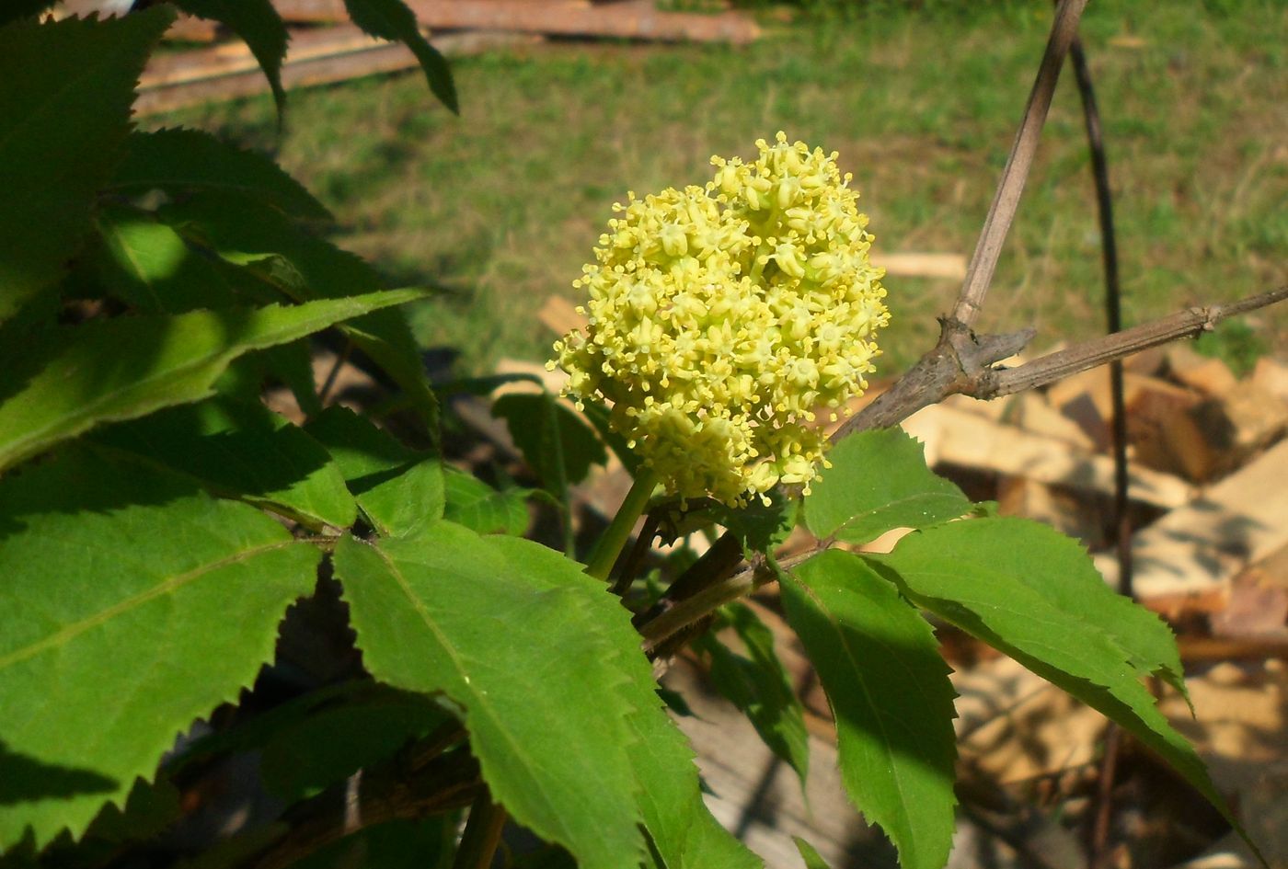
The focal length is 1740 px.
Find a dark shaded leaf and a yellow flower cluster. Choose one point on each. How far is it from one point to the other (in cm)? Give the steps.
Dark shaded leaf: pixel (210, 170), depth ≈ 34.1 cm
Yellow flower cluster: pixel (730, 321), depth ≈ 28.6 cm
Difference in the image plane ≈ 10.5 cm
Depth difference = 34.1 - 28.6 = 5.5 cm
Distance = sqrt(difference in the image plane^2 + depth difference^2) = sqrt(10.5^2 + 5.5^2) = 11.9 cm
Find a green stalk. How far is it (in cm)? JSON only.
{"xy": [622, 524], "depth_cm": 30.1}
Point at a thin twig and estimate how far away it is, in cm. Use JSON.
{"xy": [1111, 302], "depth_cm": 42.9}
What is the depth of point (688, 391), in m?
0.288
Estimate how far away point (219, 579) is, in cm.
25.1
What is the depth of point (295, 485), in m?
0.275
